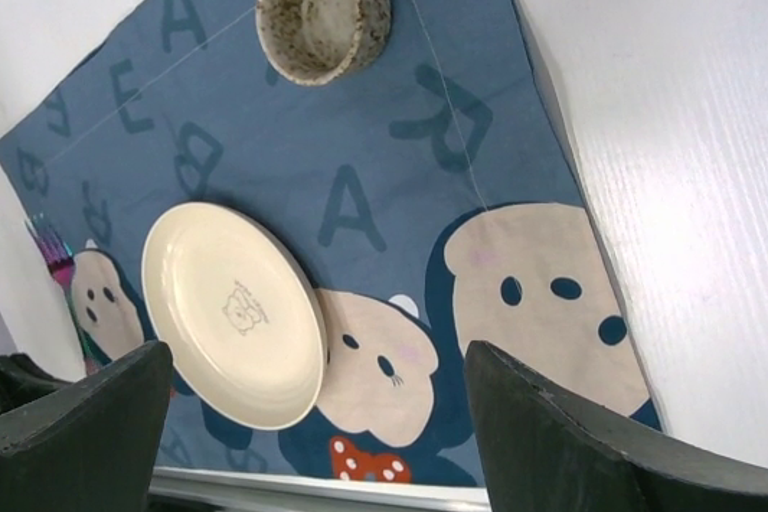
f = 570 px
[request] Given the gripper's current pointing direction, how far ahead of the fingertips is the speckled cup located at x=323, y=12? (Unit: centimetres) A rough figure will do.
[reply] Approx. 25 centimetres.
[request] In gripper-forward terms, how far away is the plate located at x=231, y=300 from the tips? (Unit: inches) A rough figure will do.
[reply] Approx. 8 inches.
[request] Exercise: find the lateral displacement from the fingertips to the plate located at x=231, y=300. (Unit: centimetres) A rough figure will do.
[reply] 8 centimetres left.
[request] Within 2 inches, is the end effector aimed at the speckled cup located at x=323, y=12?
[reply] Yes.
